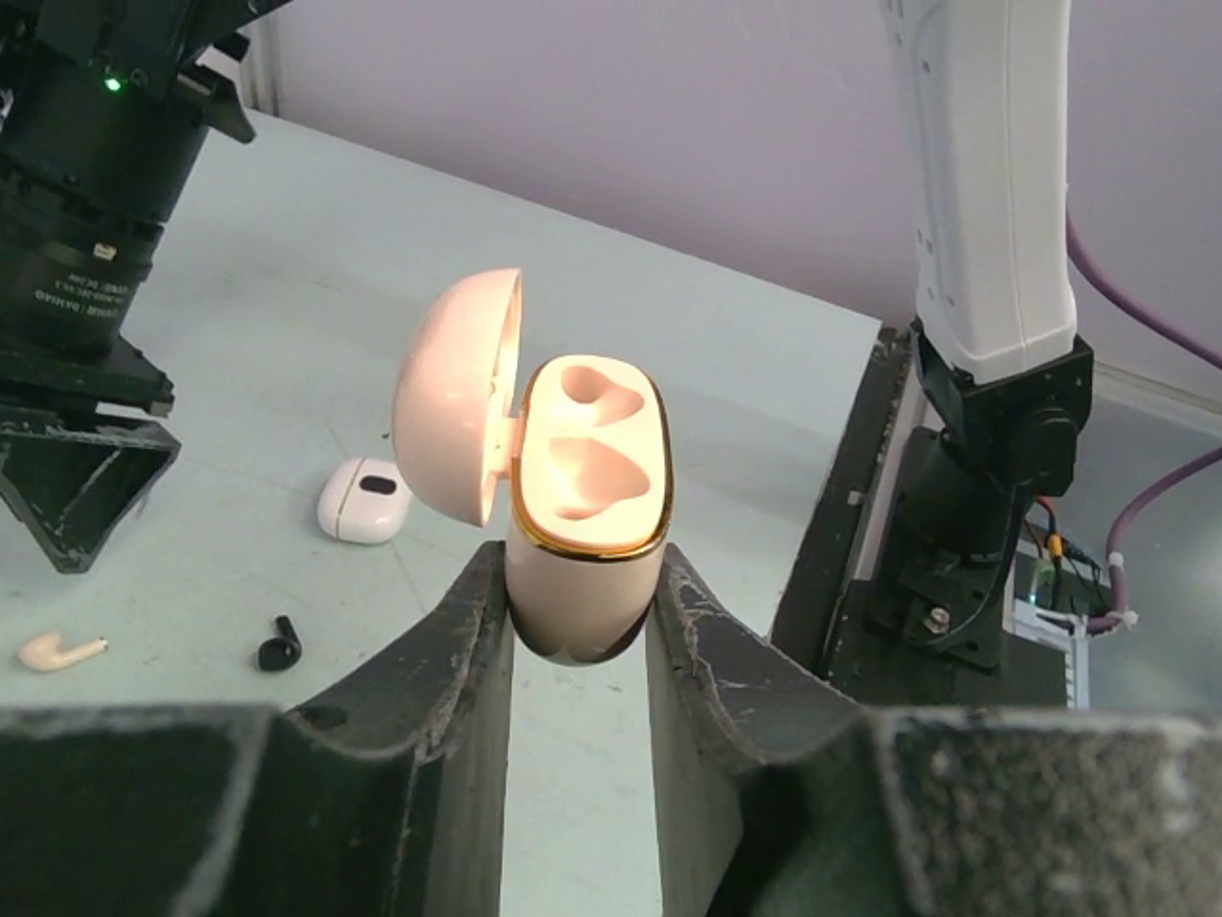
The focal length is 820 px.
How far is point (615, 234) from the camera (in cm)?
76.6
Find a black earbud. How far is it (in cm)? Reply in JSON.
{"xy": [283, 648], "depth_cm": 36.7}
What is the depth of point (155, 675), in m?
0.354
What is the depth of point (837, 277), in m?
0.759
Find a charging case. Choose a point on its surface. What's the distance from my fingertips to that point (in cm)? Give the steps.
Where the fingertips would meet: pixel (587, 558), depth ≈ 14.9 cm
Charging case: pixel (575, 453), depth ≈ 12.0 cm
Ahead = object depth - fingertip depth = 12.0 - 14.9 = -2.9 cm
Right of the fingertips ≈ -0.1 cm
Down from the fingertips ≈ -1.9 cm
Total distance = sqrt(ahead^2 + right^2 + down^2) = sqrt((-2.9)^2 + (-0.1)^2 + (-1.9)^2) = 3.5 cm
